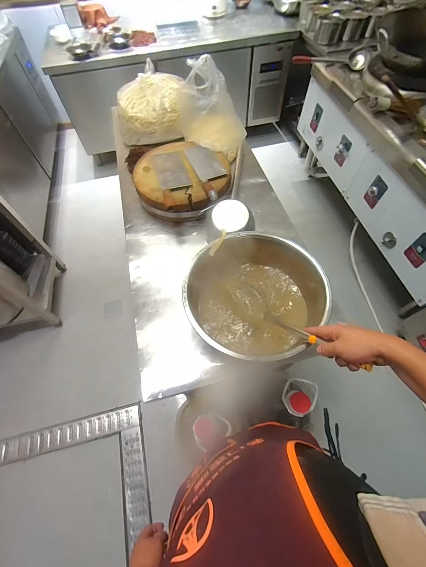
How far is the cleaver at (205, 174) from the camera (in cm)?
90.9
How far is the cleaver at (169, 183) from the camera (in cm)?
91.2
